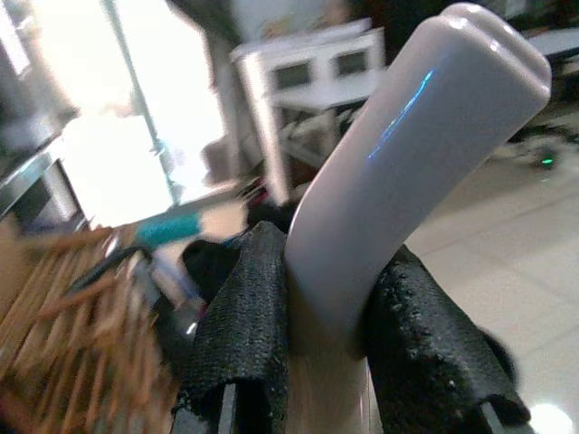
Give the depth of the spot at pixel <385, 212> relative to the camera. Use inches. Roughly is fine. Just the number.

3

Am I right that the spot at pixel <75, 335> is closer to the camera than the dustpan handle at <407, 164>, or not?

no

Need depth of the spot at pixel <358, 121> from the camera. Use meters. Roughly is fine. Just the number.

0.07

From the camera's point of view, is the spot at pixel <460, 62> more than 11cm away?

no

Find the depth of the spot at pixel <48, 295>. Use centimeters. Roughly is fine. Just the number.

88

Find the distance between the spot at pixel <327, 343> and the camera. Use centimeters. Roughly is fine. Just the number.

8

